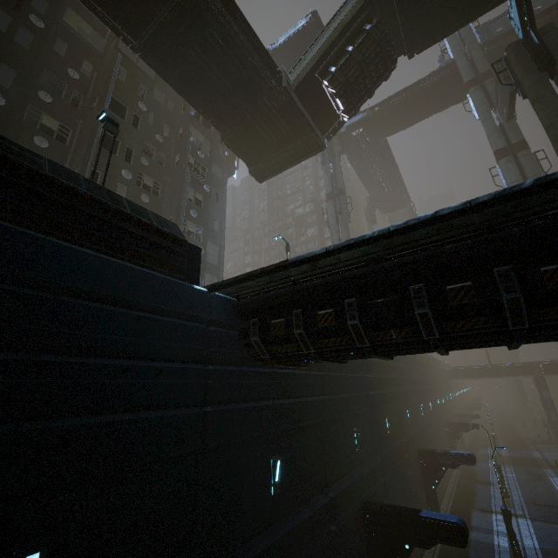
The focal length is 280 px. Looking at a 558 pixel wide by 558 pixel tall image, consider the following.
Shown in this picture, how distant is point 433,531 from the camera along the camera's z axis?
994 centimetres

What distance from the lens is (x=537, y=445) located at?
42.9 m

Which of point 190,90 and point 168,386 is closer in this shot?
point 168,386

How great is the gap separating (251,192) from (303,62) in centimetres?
5618

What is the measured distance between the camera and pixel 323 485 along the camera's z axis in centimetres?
991

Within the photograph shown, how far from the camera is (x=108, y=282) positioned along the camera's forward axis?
5.22 m

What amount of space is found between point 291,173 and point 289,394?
213 ft

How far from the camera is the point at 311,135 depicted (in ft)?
63.5

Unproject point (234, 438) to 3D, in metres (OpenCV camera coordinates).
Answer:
(-1.08, 3.89, 6.82)

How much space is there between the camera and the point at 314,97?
1798 cm

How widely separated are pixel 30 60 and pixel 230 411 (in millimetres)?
19969

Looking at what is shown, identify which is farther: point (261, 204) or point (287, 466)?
point (261, 204)

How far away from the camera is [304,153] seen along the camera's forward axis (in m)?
20.6

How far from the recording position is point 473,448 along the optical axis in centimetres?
4284

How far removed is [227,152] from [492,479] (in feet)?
144

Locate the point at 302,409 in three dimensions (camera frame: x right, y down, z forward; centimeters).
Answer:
(82, 447, 958)

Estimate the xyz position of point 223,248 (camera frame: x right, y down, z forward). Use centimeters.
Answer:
(-510, -285, 2572)

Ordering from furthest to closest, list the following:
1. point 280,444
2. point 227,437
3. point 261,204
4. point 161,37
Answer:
1. point 261,204
2. point 161,37
3. point 280,444
4. point 227,437

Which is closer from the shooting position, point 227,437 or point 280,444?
point 227,437

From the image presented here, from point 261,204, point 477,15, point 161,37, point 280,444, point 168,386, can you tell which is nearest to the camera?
point 168,386

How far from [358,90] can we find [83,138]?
55.4ft

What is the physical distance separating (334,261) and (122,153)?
17.3 metres

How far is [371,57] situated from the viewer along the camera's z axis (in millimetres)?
16047
